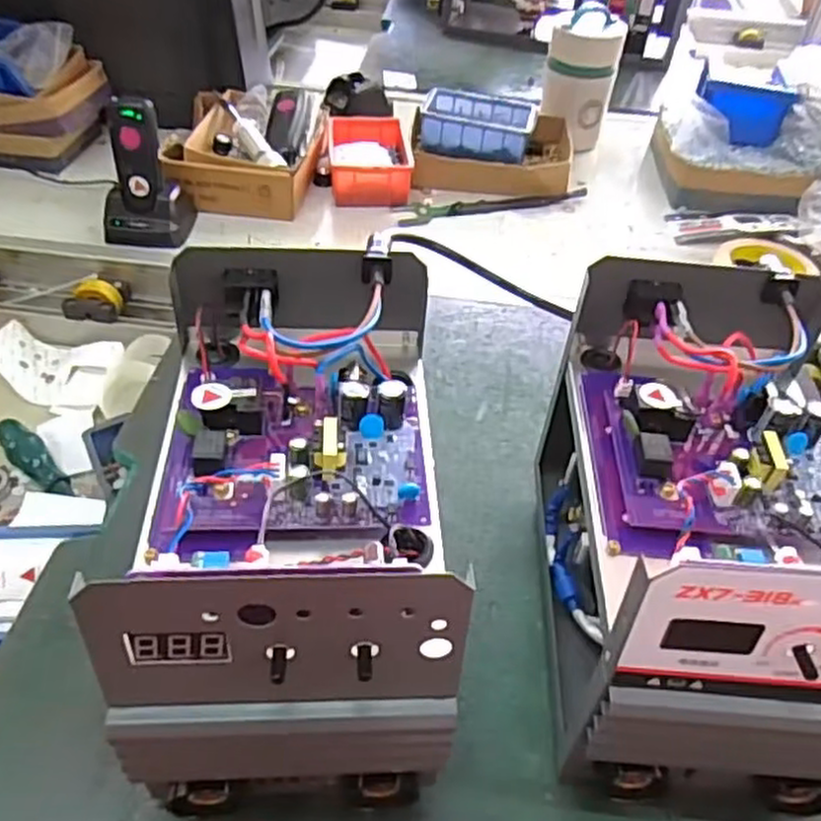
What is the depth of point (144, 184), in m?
0.734
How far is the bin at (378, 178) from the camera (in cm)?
91.1
